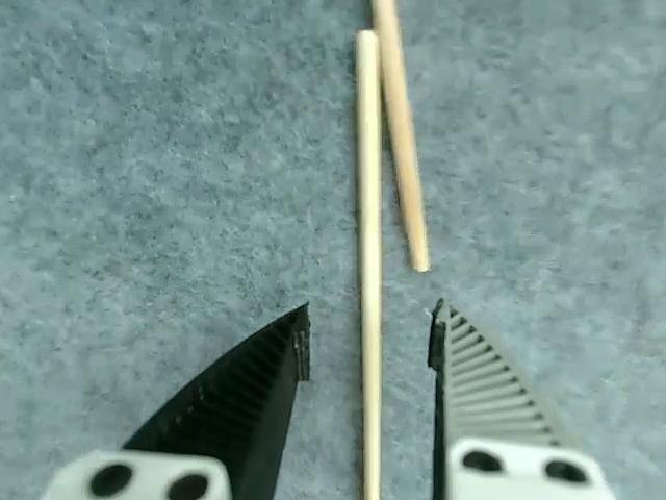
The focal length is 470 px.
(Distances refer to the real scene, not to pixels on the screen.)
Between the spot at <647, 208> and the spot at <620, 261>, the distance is 1.8 centimetres.
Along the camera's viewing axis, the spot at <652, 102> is 12.8 centimetres out.
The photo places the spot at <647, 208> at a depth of 13.9 centimetres.
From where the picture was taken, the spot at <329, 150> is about 13.5 centimetres away.
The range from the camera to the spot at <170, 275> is 15.2 centimetres.
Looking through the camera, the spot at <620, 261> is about 14.5 centimetres away.
